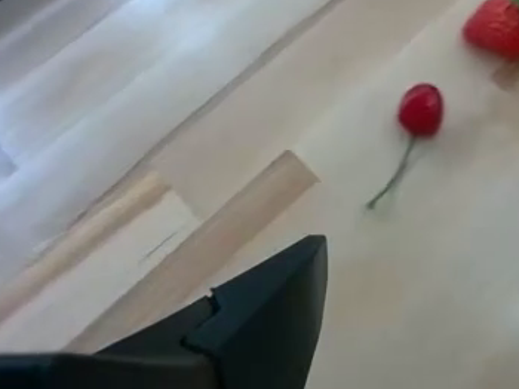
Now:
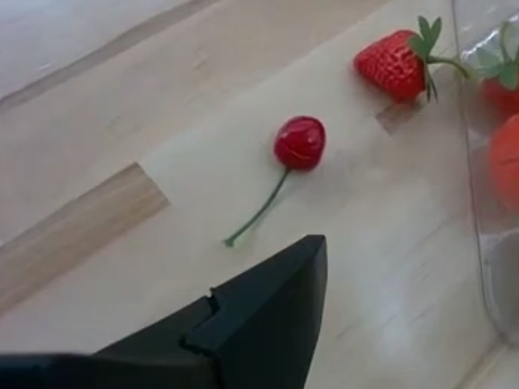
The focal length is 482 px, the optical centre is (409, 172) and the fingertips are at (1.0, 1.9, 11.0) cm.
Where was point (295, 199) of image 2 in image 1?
[425, 163]
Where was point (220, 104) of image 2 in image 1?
[350, 90]
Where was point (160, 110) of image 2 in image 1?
[303, 104]
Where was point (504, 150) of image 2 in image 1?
out of view
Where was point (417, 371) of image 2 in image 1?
out of view
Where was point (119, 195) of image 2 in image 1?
[278, 177]
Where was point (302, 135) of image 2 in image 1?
[420, 101]
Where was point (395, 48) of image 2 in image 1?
[496, 5]
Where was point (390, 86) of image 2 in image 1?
[498, 43]
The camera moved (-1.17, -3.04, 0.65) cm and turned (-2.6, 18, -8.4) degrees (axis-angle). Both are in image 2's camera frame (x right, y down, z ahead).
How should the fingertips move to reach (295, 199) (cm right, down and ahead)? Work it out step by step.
Same point in image 1: (425, 163)
Lens distortion: small
Without the rotation = (425, 163) rotated by (2.6, -18, 8.4) degrees = (273, 131)
Parallax in y = 131 − 199 = -68 px
Pixels from centre = 131 − 172 = -41 px
Depth = (focal length × move down − pixels from centre × move ahead) / parallax = (482 × (-3.04) − (-41) × 0.65) / (-68) = (-1465.28 − (-26.65)) / (-68) = -1438.63 / (-68) = 21.2 cm
Right of the camera = (x − centre x) × depth / focal length = (295 − 409) × 21.2 / 482 = -5.0 cm
Down from the camera = (y − centre y) × depth / focal length = (199 − 172) × 21.2 / 482 = 1.2 cm
From the fingertips = (right, down, depth) − fingertips = (-5.0, 1.2, 21.2) − (1.0, 1.9, 11.0) = (-6.0, -0.7, 10.2) cm
Is that point where the fingertips would close? no
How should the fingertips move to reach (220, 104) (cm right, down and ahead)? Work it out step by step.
Same point in image 1: (350, 90)
Lens distortion: small
Without the rotation = (350, 90) rotated by (2.6, -18, 8.4) degrees = (200, 38)
Parallax in y = 38 − 104 = -66 px
Pixels from centre = 38 − 172 = -134 px
Depth = (focal length × move down − pixels from centre × move ahead) / parallax = (482 × (-3.04) − (-134) × 0.65) / (-66) = (-1465.28 − (-87.1)) / (-66) = -1378.18 / (-66) = 20.9 cm
Right of the camera = (x − centre x) × depth / focal length = (220 − 409) × 20.9 / 482 = -8.2 cm
Down from the camera = (y − centre y) × depth / focal length = (104 − 172) × 20.9 / 482 = -2.9 cm
From the fingertips = (right, down, depth) − fingertips = (-8.2, -2.9, 20.9) − (1.0, 1.9, 11.0) = (-9.2, -4.8, 9.9) cm
Is that point where the fingertips would close? no
